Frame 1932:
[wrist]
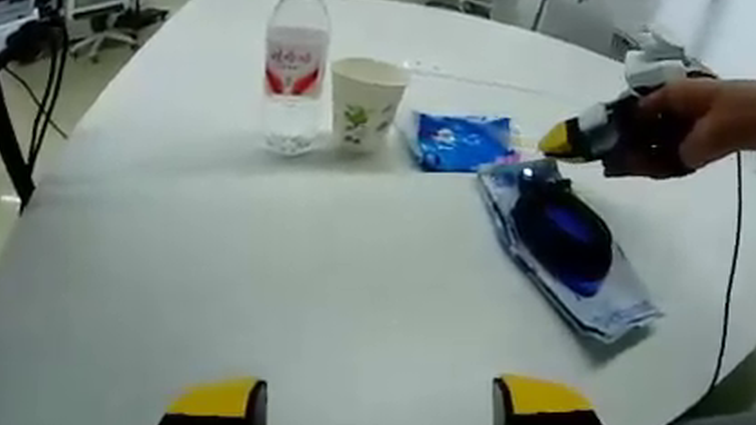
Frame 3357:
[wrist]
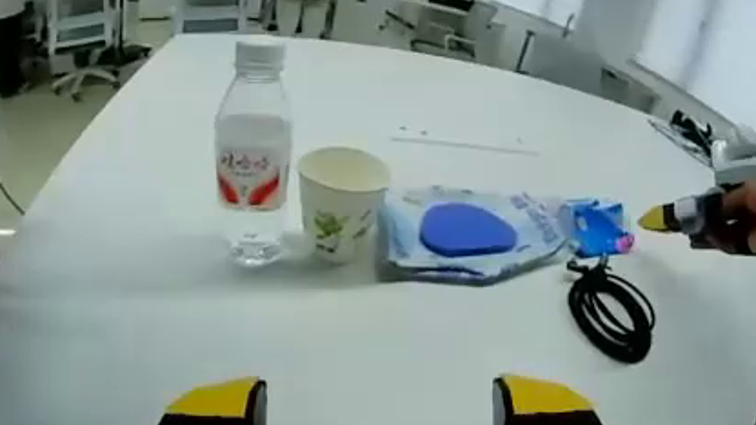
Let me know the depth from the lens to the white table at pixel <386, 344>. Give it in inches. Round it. Its depth is about 11 inches.
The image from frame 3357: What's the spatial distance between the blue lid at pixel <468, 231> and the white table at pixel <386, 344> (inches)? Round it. I get 6 inches.
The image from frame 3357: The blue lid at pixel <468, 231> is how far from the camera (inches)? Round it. About 15 inches.
